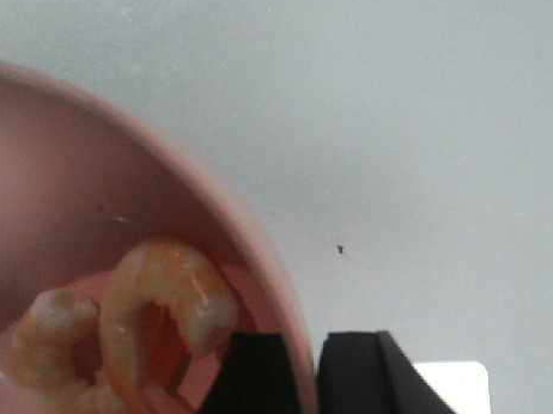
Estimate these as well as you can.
Of the surface at 76,153 and the surface at 527,300, the one nearer the lens is the surface at 76,153.
Relative to the camera, the surface at 516,320 sits at a depth of 257 mm.
The 3D distance between the surface at 527,300 and the surface at 496,413 comes to 51 mm.
The depth at the surface at 490,69 is 262 mm.
The camera is separated from the surface at 351,13 by 267 mm.
The surface at 54,306 has a depth from the camera of 156 mm.
The estimated depth of the surface at 496,413 from the camera is 256 mm.
